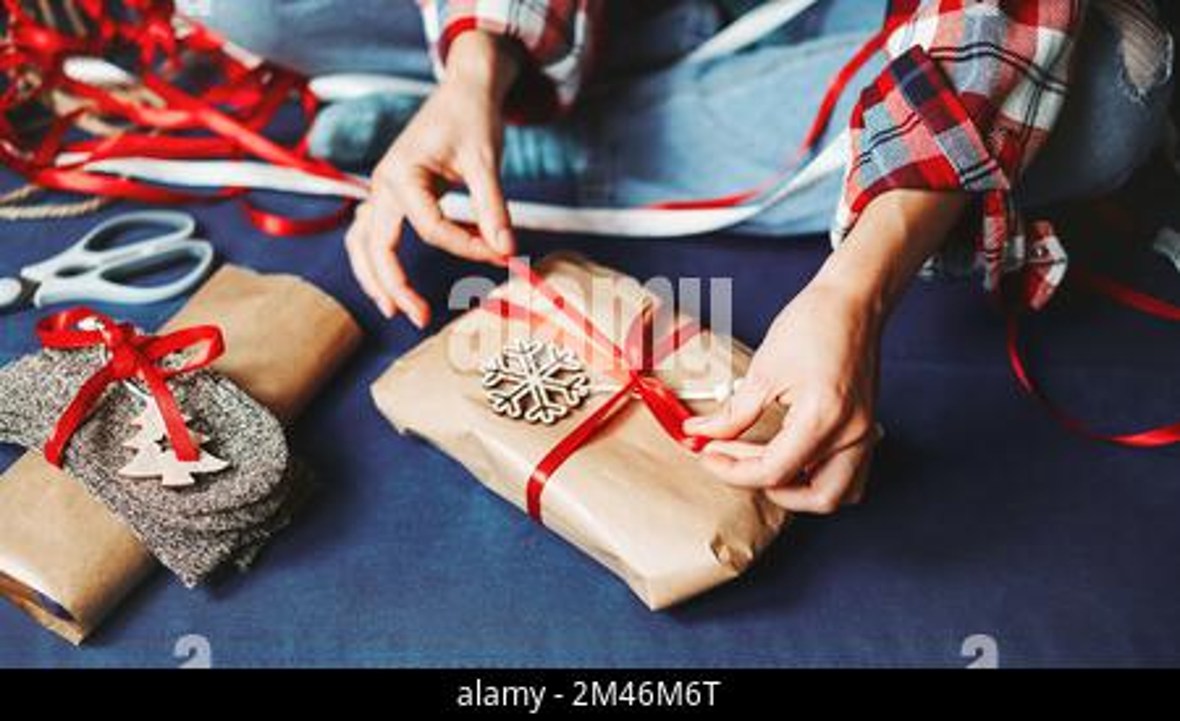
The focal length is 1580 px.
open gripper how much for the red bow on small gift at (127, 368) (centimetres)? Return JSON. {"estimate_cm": 11.0}
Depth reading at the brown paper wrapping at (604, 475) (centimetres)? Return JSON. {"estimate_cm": 97.6}
